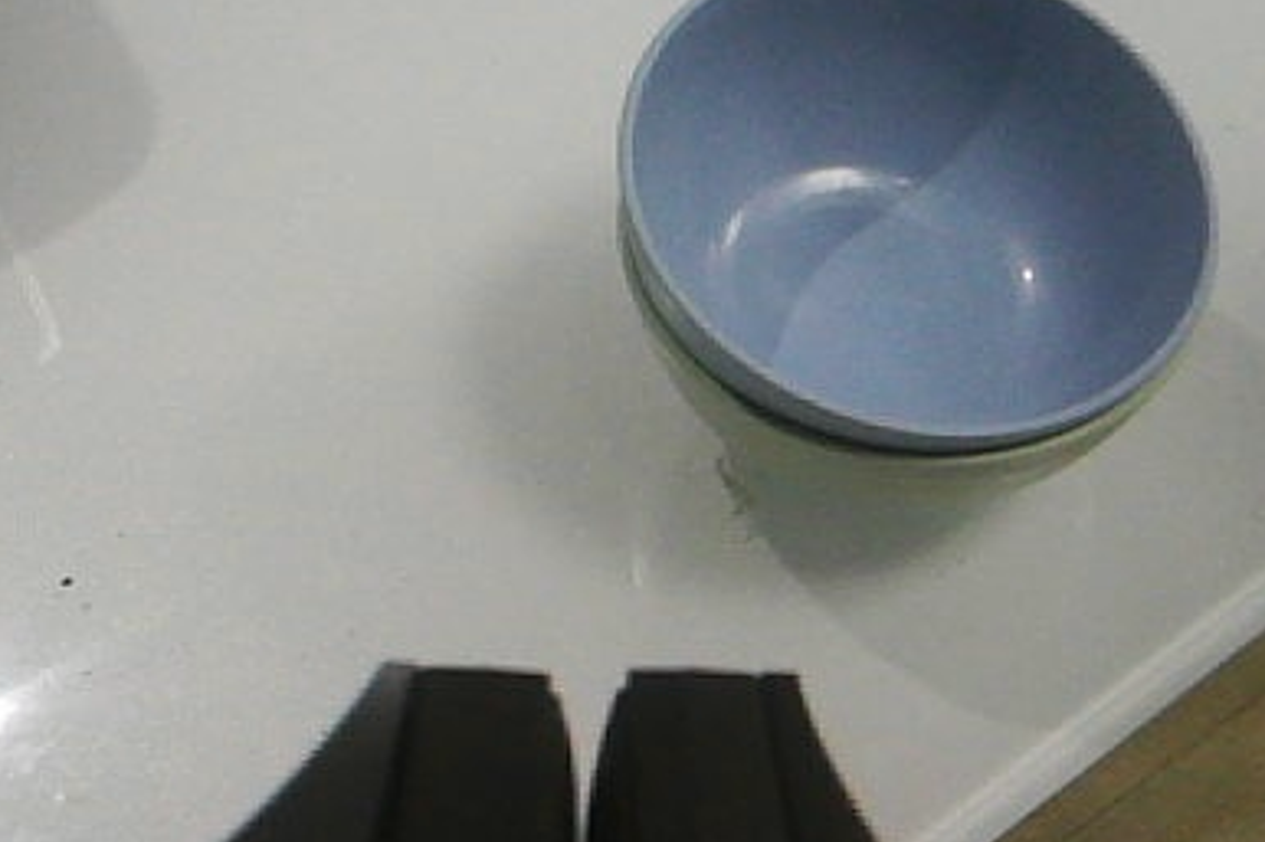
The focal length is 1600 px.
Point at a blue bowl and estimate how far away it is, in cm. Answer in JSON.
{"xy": [912, 214], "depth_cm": 41.6}
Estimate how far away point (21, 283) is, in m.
0.440
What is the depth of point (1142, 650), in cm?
36.9
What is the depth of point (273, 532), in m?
0.392
